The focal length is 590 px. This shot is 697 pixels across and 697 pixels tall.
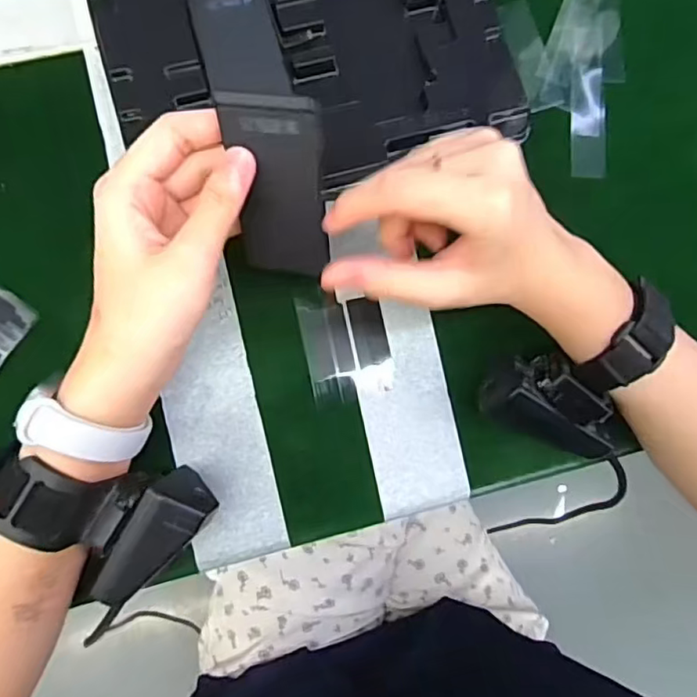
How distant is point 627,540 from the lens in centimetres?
83.0

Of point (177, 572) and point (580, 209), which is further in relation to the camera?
point (580, 209)

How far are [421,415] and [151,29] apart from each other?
0.868ft

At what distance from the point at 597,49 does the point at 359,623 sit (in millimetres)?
468

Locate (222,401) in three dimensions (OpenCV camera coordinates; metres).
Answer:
(-0.071, 0.030, 0.335)

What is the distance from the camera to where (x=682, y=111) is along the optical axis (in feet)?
1.291

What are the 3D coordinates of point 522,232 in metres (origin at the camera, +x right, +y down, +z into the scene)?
(0.075, -0.050, 0.255)

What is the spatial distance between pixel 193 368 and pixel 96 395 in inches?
3.19

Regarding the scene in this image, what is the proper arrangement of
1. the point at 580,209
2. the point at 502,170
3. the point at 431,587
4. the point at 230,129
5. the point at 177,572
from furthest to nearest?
the point at 431,587 > the point at 580,209 > the point at 177,572 > the point at 230,129 > the point at 502,170

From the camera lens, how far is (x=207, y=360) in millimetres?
336

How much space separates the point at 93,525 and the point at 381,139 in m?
0.249

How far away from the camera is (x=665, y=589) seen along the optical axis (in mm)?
794

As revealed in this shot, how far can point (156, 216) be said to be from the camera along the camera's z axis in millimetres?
266

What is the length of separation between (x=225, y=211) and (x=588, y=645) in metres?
0.887

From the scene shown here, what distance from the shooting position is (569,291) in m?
0.279

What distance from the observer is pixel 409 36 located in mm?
341

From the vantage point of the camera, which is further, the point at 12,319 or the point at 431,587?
the point at 431,587

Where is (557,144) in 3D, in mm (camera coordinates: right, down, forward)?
(128, -125, 363)

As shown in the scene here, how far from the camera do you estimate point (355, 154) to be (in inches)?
12.82

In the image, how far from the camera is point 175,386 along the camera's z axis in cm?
33.5

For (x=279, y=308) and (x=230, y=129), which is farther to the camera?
(x=279, y=308)

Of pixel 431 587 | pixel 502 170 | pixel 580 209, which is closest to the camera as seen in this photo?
pixel 502 170

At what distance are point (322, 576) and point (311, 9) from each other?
0.405 m
